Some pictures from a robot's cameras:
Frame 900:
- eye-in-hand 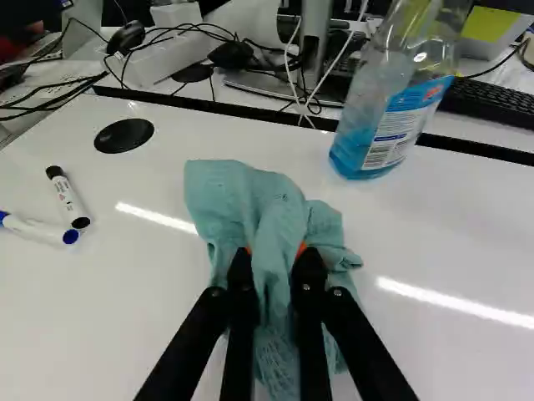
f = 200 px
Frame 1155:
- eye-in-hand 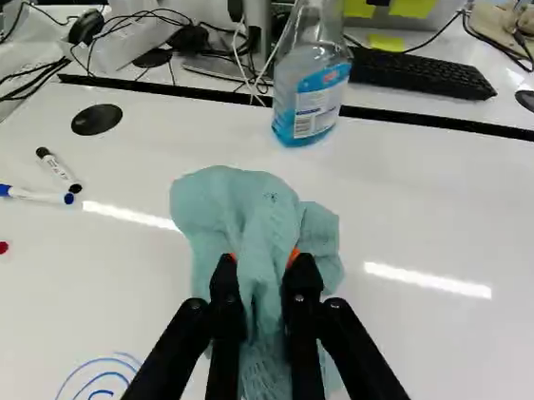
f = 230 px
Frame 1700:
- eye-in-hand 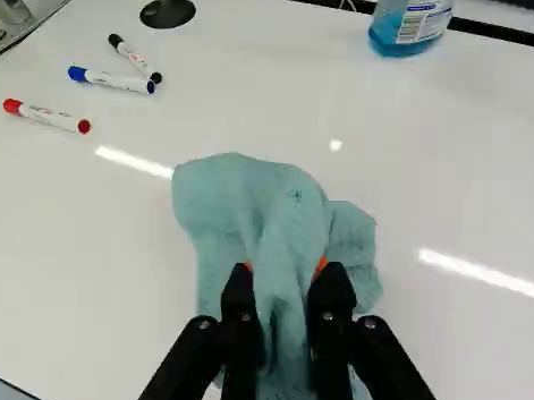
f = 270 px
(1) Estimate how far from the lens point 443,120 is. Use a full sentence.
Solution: Seen from the camera, point 443,120 lies at a depth of 325 mm.
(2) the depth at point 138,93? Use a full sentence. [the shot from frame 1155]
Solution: The z-distance from the camera to point 138,93 is 460 mm.
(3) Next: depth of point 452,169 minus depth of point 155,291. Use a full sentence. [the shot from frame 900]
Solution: Compared with point 155,291, point 452,169 is farther from the lens by 90 mm.
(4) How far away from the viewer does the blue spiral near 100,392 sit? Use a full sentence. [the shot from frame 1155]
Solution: Looking through the camera, the blue spiral near 100,392 is about 196 mm away.
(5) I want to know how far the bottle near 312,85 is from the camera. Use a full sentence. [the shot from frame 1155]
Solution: The distance between the lens and the bottle near 312,85 is 296 mm.
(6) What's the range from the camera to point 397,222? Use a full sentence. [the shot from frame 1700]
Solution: Along the camera's viewing axis, point 397,222 is 266 mm out.
